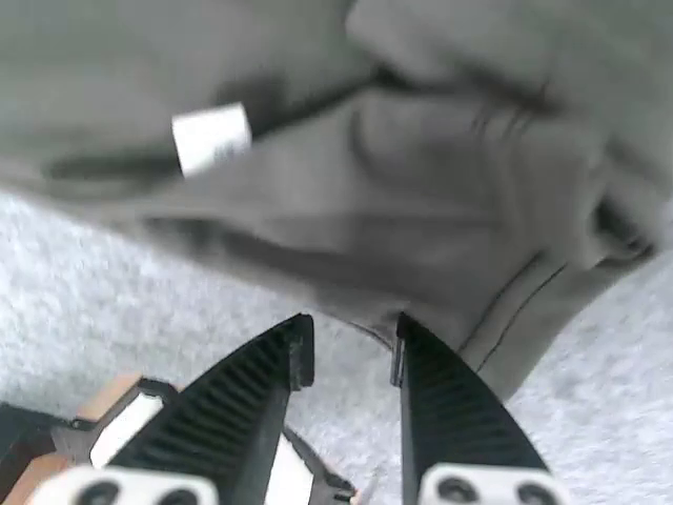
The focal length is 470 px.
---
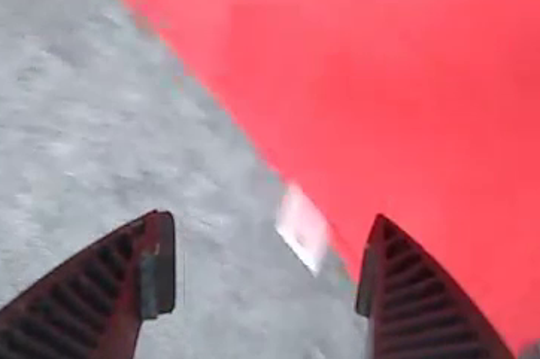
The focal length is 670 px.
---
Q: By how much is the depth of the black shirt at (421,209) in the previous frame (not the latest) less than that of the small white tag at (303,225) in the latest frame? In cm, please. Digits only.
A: 6.0
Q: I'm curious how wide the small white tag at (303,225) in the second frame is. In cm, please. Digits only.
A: 1.4
